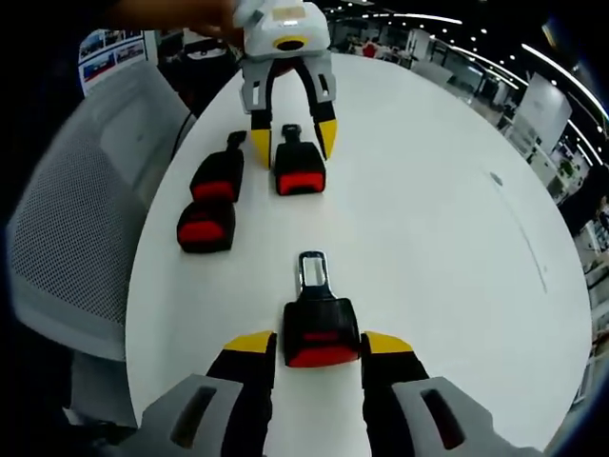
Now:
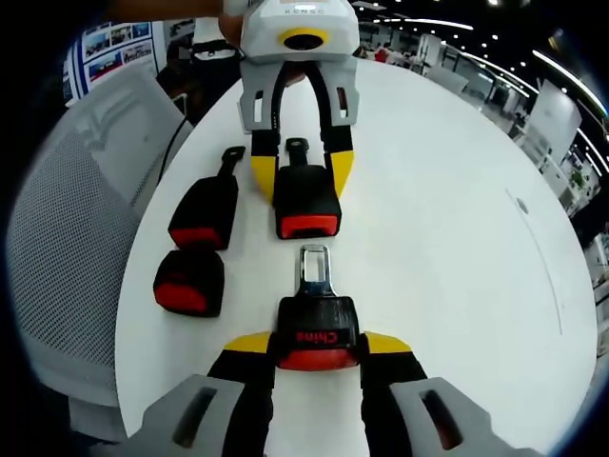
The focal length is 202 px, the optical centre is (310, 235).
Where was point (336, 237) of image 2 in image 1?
[323, 193]
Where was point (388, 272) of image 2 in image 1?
[367, 218]
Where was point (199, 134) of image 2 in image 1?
[203, 123]
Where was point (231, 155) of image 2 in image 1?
[235, 138]
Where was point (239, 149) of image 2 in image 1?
[241, 133]
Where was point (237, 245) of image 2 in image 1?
[244, 201]
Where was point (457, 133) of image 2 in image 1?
[436, 119]
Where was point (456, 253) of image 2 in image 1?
[427, 208]
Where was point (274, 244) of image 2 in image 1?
[274, 200]
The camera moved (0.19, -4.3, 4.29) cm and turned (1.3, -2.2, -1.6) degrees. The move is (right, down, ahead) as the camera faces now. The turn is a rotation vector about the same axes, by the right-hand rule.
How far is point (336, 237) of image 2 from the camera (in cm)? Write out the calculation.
In image 1: (323, 193)
Lens distortion: small
Corrected for the turn = (323, 193) rotated by (-1.3, 2.2, 1.6) degrees = (332, 198)
Parallax in y = 198 - 237 = -39 px
Pixels from centre = 198 - 235 = -37 px
Depth = (focal length · move down - pixels from centre · move ahead) / parallax = (202 · (-4.3) - (-37) · 4.29) / (-39) = (-868.6 - (-158.73)) / (-39) = -709.87 / (-39) = 18.2 cm
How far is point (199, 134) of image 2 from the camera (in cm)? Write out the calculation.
In image 1: (203, 123)
Lens distortion: too large to triangulate
Depth by eye ≈ 28.3 cm
